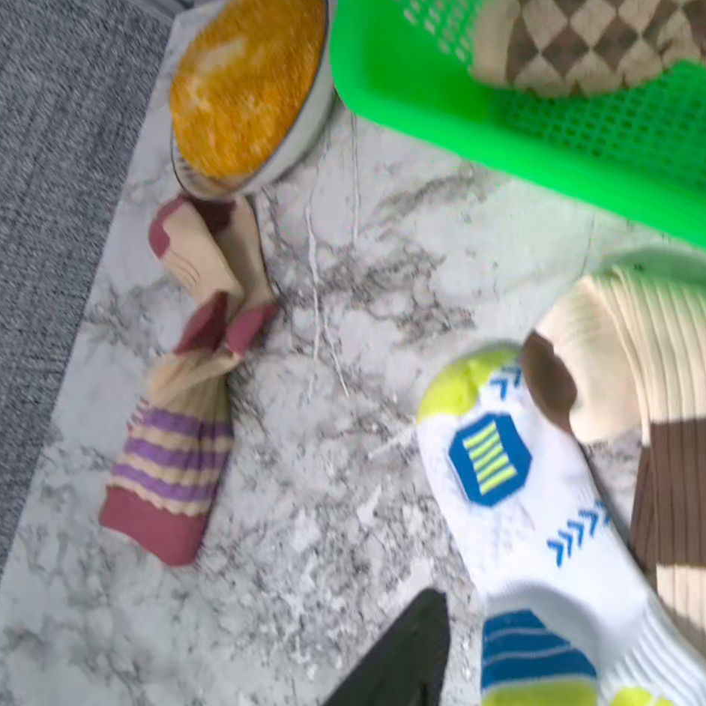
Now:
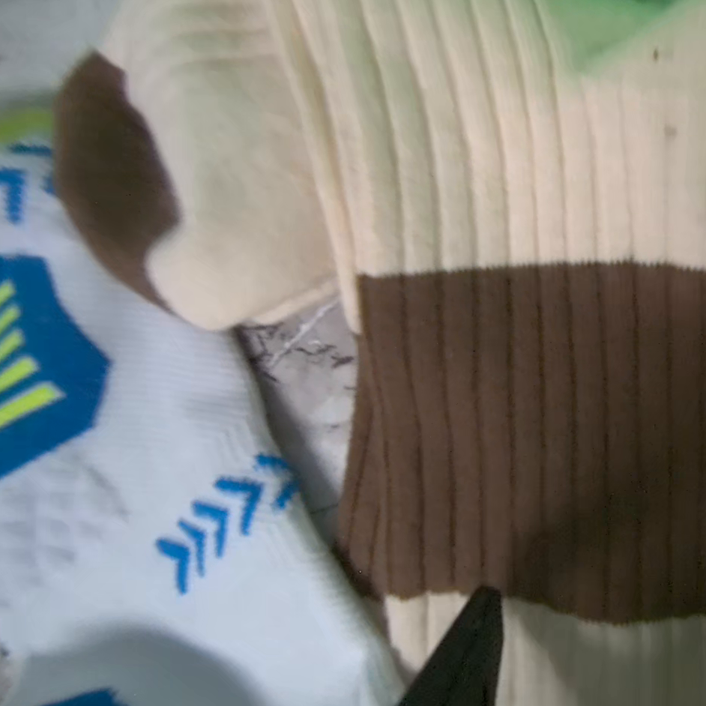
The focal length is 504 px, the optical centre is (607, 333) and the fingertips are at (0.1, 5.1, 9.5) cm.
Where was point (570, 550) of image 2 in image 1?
out of view
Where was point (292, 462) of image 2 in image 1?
[607, 505]
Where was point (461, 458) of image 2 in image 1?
[690, 503]
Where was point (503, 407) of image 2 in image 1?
out of view
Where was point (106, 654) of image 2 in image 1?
[524, 595]
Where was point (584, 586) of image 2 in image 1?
out of view
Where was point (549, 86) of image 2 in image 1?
out of view
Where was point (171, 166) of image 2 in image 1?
[575, 379]
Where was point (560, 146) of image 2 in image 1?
out of view
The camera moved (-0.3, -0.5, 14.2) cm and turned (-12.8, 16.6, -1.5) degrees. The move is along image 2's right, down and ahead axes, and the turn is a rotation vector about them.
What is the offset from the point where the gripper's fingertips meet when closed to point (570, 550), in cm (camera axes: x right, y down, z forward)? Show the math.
In image 1: out of view, so can't triangulate
Estimated depth ≈ 10.2 cm
Right of the camera ≈ -0.8 cm
Down from the camera ≈ 4.1 cm
From the fingertips = (right, down, depth) − fingertips = (-0.8, 4.1, 10.2) − (0.1, 5.1, 9.5) = (-0.9, -1.0, 0.7) cm
Would closing now pinch that exact spot? maybe
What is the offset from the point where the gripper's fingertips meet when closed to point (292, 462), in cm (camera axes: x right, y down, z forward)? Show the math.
In image 1: (607, 505)
Lens distortion: small
Corrected for the turn = (607, 505) rotated by (12.8, -16.6, 1.5) degrees = (457, 388)
Parallax in x = 457 − 292 = 165 px
Pixels from centre = 457 − 607 = -150 px
Depth = (focal length × move right − pixels from centre × move ahead) / parallax = (504 × (-0.3) − (-150) × 14.2) / 165 = (-151.2 − (-2130)) / 165 = 1978.8 / 165 = 12.0 cm
Right of the camera ≈ -7.5 cm
Down from the camera ≈ 2.9 cm
From the fingertips = (right, down, depth) − fingertips = (-7.5, 2.9, 12.0) − (0.1, 5.1, 9.5) = (-7.6, -2.2, 2.5) cm
Would closing now pinch that exact spot? no
